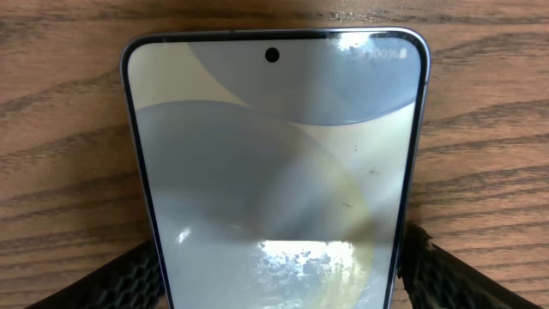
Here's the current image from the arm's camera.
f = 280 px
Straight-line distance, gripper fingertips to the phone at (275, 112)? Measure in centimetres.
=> about 5.0 centimetres
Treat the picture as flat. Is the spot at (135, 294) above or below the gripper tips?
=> below
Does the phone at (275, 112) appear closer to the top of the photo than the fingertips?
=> yes
